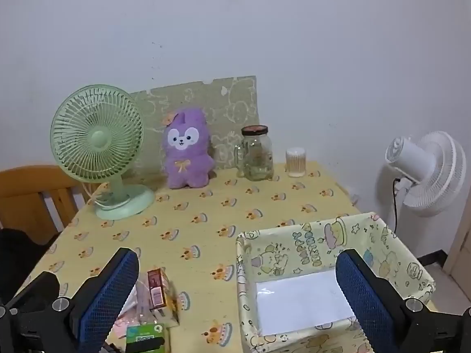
Estimate the camera's range to the box seen at (287, 254). (Unit: centimeters) Round it. 32
Tell me how long the purple plush toy is, end to end. (Unit: centimeters) Round it. 23
Looking at this photo, what's the depth of the purple plush toy, in centimeters? Round it. 67
What's the distance between the purple plush toy seen at (189, 163) and the box seen at (287, 254), in centimeters? Round it. 42
